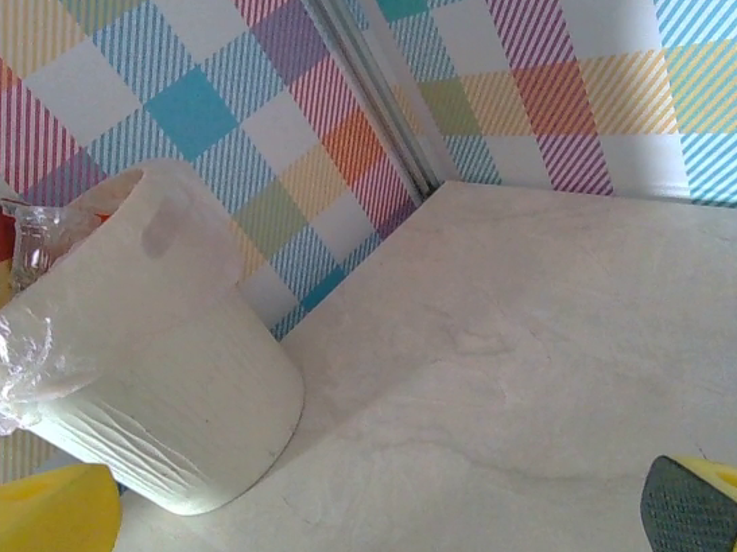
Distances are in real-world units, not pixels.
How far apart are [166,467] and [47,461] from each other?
270 mm

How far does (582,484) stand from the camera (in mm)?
386

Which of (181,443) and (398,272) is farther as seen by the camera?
(398,272)

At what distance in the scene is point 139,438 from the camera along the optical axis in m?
0.481

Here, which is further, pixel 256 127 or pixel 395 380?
pixel 256 127

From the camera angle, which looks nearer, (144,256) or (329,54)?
(144,256)

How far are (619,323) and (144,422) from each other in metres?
0.439

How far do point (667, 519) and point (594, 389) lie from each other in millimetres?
386

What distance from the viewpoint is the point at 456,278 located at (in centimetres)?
64.7

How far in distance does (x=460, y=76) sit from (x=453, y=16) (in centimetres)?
7.8

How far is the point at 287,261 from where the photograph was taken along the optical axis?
31.54 inches

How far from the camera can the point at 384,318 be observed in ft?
2.170

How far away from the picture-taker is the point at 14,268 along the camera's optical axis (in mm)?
501

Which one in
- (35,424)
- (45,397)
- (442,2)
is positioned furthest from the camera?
(442,2)

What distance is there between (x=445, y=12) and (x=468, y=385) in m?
0.427

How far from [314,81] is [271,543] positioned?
23.61 inches

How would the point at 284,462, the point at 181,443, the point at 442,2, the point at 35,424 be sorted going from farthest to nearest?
the point at 442,2 > the point at 284,462 > the point at 181,443 > the point at 35,424

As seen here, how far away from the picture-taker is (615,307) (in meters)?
0.492

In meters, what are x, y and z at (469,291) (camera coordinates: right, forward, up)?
(0.118, 0.617, -0.018)

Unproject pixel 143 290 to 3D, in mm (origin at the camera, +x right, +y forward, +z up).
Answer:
(-189, 444, -12)

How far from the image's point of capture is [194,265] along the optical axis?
19.22 inches

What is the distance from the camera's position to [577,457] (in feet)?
1.324

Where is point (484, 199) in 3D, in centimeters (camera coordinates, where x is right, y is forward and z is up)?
(16.4, 75.0, 10.7)
